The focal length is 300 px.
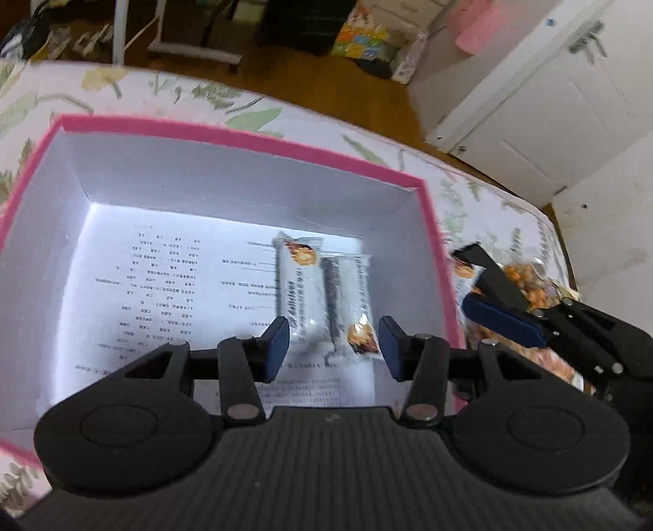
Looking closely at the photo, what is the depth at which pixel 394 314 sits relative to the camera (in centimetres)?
24.7

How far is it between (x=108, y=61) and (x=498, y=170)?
186.2cm

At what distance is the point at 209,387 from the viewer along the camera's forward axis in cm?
19.9

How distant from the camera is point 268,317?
0.246 m

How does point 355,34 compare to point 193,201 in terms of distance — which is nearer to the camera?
point 193,201

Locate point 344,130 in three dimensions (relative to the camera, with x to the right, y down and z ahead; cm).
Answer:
(2.1, -16.9, 40.2)

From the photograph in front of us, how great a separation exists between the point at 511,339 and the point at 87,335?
294mm

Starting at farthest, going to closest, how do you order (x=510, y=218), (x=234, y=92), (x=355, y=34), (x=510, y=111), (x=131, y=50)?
1. (x=355, y=34)
2. (x=510, y=111)
3. (x=131, y=50)
4. (x=510, y=218)
5. (x=234, y=92)

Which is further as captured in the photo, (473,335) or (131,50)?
(131,50)

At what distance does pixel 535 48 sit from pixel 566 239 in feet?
3.735

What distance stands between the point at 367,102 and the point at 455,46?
53.3 centimetres

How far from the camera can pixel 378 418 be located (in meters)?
0.059

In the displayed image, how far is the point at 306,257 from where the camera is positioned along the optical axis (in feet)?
0.838

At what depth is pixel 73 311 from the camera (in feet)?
0.570

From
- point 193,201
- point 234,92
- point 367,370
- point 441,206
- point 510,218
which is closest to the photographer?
point 193,201

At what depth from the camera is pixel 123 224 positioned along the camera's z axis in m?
0.222

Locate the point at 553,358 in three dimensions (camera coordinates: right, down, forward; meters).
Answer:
(0.327, 0.156, 0.337)

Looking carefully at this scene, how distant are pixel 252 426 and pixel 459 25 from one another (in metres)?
1.509

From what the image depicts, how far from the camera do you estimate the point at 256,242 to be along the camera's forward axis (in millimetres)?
269

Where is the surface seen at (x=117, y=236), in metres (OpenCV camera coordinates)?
(-0.182, -0.013, 0.217)

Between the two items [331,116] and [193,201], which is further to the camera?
[331,116]

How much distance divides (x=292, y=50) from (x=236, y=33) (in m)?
0.287

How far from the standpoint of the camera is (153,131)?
164 mm
